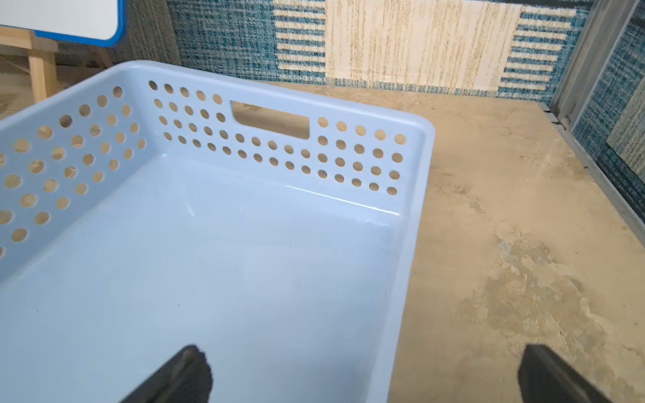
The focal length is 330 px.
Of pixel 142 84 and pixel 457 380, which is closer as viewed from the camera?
pixel 457 380

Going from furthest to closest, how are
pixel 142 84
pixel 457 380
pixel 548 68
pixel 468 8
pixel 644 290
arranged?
pixel 548 68 > pixel 468 8 > pixel 142 84 > pixel 644 290 > pixel 457 380

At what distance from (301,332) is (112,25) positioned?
29.4 centimetres

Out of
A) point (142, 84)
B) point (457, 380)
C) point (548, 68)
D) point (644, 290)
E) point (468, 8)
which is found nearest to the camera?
point (457, 380)

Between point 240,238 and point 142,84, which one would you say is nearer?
point 240,238

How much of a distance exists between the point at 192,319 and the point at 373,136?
0.163 meters

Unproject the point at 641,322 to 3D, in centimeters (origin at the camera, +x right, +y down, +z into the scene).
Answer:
(21.8, 7.8, 20.3)

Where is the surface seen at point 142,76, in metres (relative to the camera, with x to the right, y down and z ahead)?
(-0.146, -0.097, 0.287)

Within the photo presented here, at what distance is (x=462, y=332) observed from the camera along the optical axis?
20.6 cm

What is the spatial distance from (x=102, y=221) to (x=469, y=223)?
0.293 m

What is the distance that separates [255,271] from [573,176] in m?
0.321

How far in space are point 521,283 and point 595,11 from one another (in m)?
0.395

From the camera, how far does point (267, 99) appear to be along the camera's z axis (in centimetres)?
25.6

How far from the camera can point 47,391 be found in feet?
0.646

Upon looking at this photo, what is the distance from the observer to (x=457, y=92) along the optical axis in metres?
0.464

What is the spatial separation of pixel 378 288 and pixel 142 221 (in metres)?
0.187

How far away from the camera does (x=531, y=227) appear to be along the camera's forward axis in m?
0.264

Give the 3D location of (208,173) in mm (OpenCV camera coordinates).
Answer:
(-101, -25, 315)

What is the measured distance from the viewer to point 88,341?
0.214 m

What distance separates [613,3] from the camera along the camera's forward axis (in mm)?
361

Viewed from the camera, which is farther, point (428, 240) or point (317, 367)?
point (428, 240)

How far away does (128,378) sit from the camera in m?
0.198

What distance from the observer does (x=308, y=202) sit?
28.6 cm
